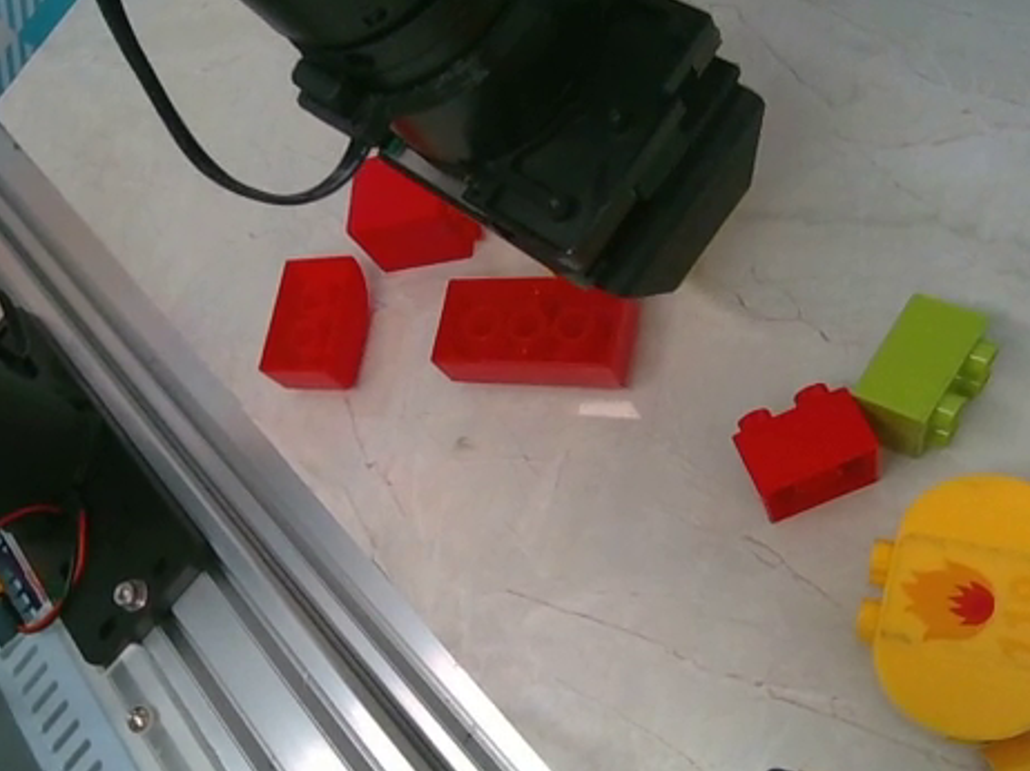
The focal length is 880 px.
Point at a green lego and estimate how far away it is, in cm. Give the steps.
Pixel: (928, 368)
Opposite edges: (880, 345), (967, 400)
Apparent size = √((967 - 880)² + (400 - 345)²) = 103 px
Actual size ≈ 2.8 cm
Distance = focal length × actual size / apparent size = 880 × 2.8 / 103 = 23.9 cm
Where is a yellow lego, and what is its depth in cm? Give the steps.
Pixel: (973, 622)
Opposite edges: (947, 734), (993, 475)
Apparent size = √((993 - 947)² + (734 - 475)²) = 263 px
Actual size ≈ 6.2 cm
Distance = focal length × actual size / apparent size = 880 × 6.2 / 263 = 20.7 cm
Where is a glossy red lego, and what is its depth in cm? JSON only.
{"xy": [810, 455], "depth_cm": 23.0}
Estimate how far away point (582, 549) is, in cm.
28.3
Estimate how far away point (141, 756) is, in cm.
34.1
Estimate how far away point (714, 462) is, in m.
0.271
